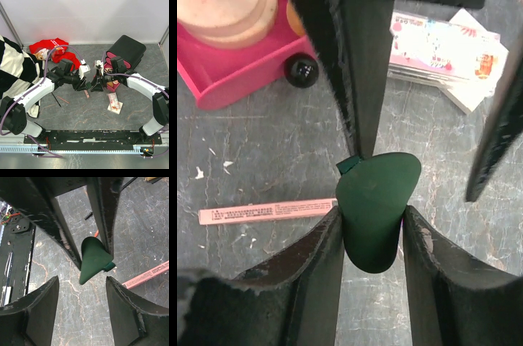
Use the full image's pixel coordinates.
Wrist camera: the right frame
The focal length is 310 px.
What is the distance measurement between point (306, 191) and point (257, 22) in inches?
6.12

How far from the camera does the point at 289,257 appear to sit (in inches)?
3.46

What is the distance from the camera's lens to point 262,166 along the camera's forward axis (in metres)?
0.293

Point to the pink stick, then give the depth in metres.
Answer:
[265,212], 0.268 metres

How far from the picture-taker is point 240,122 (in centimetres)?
29.6

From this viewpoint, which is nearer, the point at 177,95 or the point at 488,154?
the point at 488,154

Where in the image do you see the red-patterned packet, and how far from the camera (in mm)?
(440, 45), 288 mm

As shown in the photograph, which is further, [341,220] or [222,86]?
[222,86]

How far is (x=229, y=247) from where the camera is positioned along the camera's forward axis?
284 mm

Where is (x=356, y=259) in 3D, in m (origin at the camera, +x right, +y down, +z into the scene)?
(0.003, 0.036, 0.129)

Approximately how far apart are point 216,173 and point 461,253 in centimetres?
25.4

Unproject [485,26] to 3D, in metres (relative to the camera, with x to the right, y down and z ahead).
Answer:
(0.147, -0.159, 0.325)

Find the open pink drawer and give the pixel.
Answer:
(222,72)

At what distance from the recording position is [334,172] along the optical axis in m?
0.298

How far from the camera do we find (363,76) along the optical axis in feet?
0.367

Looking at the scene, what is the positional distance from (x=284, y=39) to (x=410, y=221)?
25.0cm

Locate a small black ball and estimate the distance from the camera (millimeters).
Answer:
(302,70), 271 millimeters

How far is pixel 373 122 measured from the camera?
5.35 inches

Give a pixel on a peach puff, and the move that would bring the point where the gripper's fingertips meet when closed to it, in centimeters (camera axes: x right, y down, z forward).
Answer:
(214, 14), offset (-12.2, -14.9, 11.7)

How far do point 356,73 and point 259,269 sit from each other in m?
0.068

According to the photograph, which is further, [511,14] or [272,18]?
[511,14]

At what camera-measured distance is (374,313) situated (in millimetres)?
287

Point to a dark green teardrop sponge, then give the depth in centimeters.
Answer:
(377,202), 12.0 centimeters
